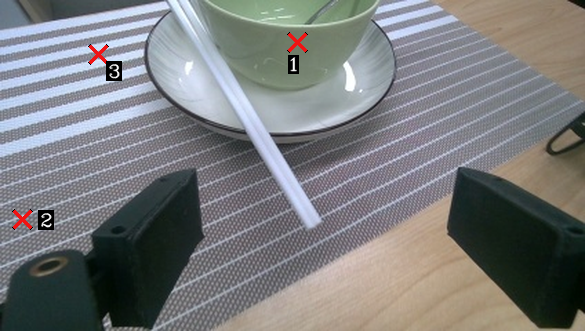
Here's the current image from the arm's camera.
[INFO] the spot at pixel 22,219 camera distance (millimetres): 163
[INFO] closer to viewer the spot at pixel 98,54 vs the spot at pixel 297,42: spot at pixel 297,42
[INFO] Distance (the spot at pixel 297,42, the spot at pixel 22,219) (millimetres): 180
